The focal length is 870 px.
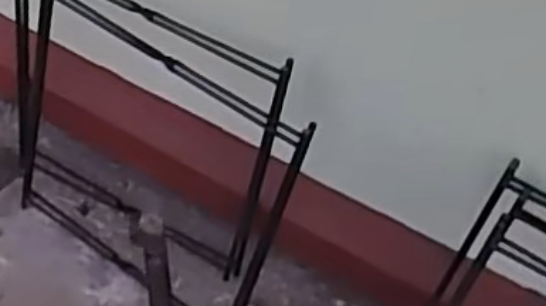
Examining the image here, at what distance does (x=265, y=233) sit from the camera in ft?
4.67

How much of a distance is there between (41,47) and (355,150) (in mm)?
576

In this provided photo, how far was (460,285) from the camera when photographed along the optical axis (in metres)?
1.28

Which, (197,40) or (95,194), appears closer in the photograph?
(197,40)

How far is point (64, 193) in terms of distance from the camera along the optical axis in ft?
5.20

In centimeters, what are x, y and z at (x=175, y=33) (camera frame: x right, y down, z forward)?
(-13.7, -16.8, 121.1)

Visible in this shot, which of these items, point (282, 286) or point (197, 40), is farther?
point (282, 286)

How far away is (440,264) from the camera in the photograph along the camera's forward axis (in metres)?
1.31

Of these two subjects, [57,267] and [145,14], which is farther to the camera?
[57,267]

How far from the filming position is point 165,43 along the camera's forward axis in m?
1.20

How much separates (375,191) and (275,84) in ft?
0.80

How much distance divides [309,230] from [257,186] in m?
0.11

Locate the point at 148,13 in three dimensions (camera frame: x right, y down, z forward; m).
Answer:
(-0.177, -0.198, 1.218)

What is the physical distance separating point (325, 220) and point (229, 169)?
173mm

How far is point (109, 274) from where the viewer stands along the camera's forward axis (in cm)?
151.2

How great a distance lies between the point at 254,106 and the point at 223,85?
52 millimetres

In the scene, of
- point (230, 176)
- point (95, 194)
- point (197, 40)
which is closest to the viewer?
point (197, 40)

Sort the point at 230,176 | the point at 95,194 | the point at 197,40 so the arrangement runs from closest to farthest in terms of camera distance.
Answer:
the point at 197,40 < the point at 230,176 < the point at 95,194

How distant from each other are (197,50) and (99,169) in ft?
1.64

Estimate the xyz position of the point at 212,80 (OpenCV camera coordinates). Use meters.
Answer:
(-0.084, -0.100, 1.194)

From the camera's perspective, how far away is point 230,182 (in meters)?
1.41

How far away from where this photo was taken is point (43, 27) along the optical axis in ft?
4.47

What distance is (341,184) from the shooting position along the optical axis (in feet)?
4.43
